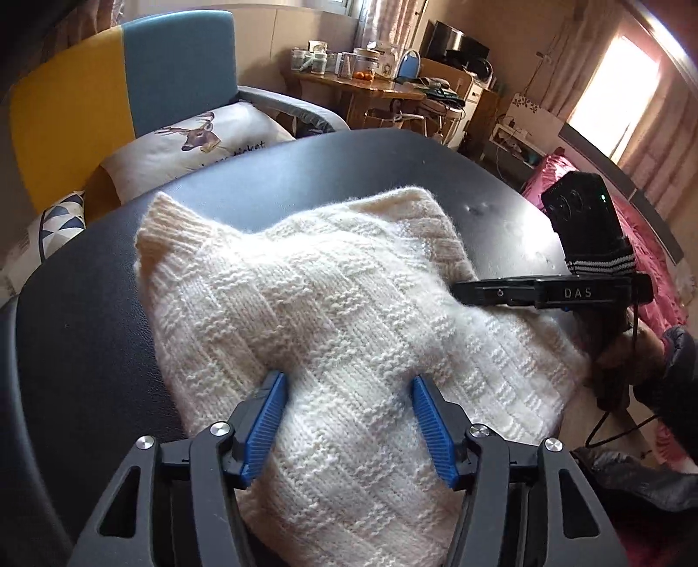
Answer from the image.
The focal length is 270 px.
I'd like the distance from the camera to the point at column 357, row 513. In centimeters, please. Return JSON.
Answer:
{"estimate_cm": 8.6}
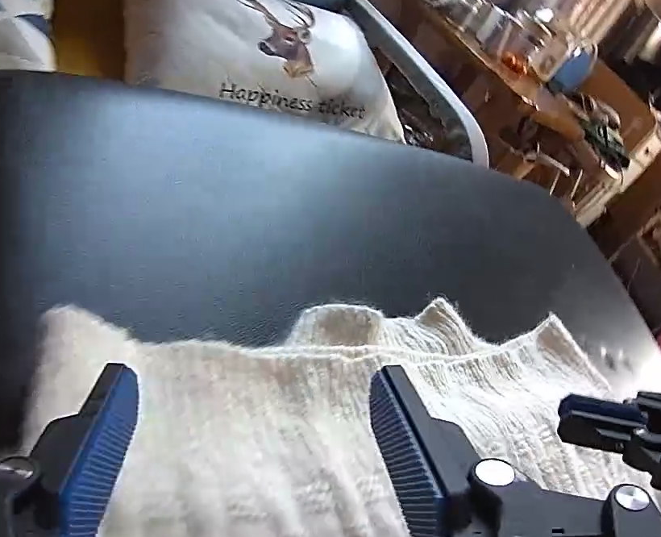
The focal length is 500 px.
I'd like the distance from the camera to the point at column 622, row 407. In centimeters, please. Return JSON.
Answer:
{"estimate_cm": 23.9}
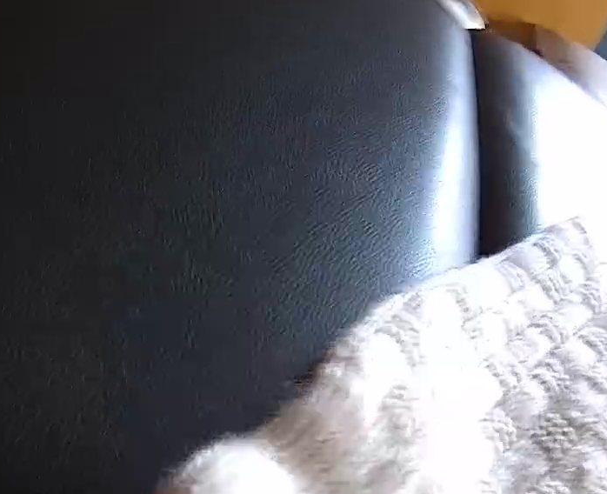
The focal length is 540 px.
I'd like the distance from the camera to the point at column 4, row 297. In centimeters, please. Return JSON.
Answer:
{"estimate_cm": 15.9}
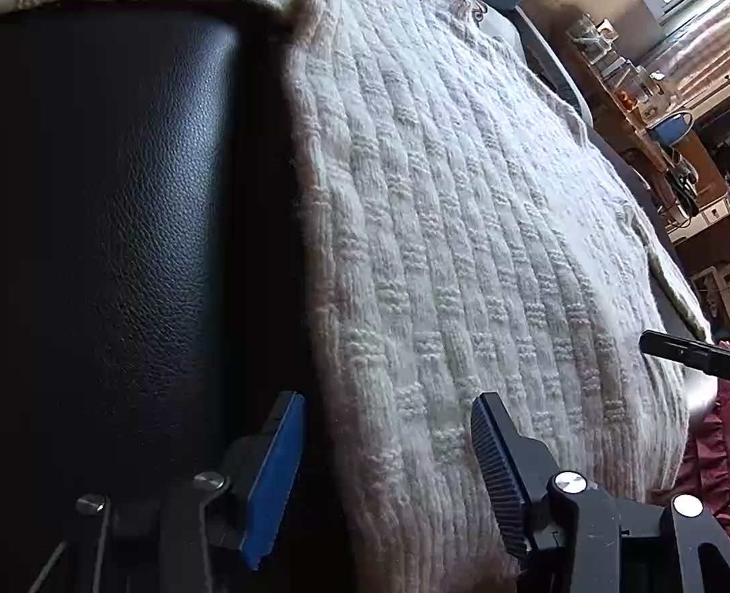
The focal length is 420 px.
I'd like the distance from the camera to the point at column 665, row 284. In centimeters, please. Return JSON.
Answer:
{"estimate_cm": 49.0}
